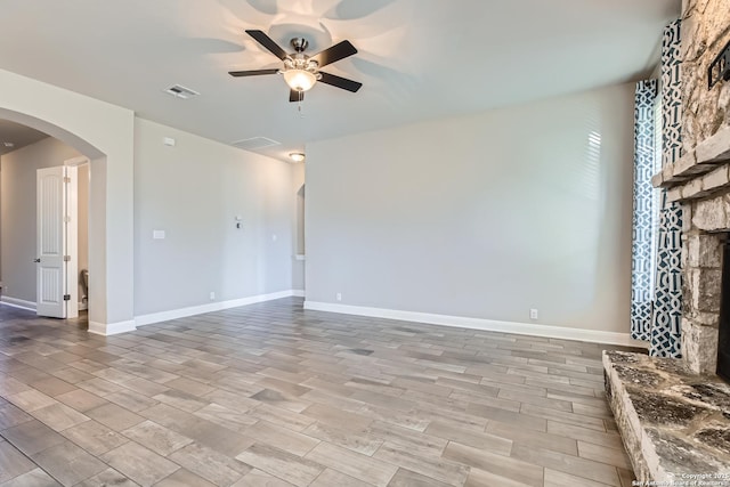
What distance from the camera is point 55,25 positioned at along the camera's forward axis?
2885 mm

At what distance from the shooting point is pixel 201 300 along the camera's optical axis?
5.98m

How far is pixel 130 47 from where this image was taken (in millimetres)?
3189

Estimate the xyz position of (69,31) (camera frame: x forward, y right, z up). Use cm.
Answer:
(296, -253, 181)

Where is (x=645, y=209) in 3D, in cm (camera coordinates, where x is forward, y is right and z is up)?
(376, 304, 37)

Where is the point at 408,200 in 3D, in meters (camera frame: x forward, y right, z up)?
(5.43, 0.69, 0.68)

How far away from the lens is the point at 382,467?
1.89 metres

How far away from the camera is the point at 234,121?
5172 mm

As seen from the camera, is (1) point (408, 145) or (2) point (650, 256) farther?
(1) point (408, 145)

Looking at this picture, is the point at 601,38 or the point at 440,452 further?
the point at 601,38

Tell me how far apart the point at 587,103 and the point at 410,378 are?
3.91 meters

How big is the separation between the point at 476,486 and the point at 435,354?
2082 mm

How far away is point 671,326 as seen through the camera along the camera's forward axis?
2.85 m

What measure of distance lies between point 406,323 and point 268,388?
2.75m

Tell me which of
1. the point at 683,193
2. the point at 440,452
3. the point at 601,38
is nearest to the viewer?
the point at 440,452

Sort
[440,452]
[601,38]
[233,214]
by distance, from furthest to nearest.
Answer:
[233,214] → [601,38] → [440,452]

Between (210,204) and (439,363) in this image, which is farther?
(210,204)

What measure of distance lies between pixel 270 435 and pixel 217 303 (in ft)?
14.8

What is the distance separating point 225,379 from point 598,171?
186 inches

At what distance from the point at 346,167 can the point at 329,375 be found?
3815 mm

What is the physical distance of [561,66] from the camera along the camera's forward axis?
362 cm

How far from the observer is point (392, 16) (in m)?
2.77

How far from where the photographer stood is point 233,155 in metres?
6.55
